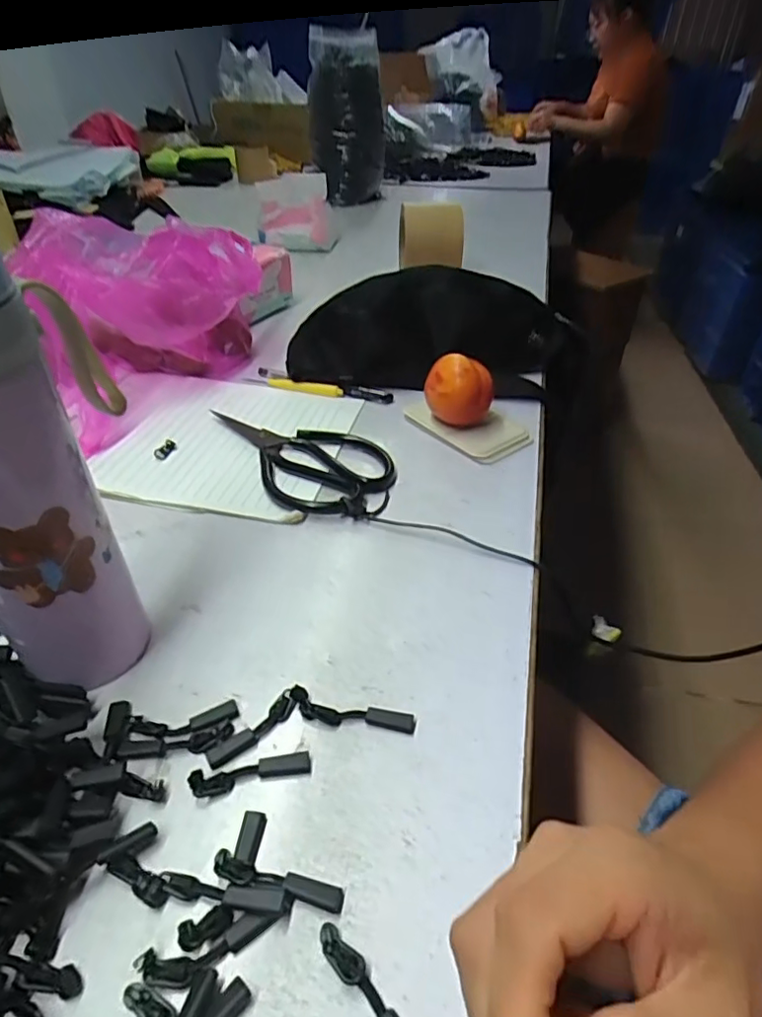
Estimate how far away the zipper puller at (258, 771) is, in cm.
26.5
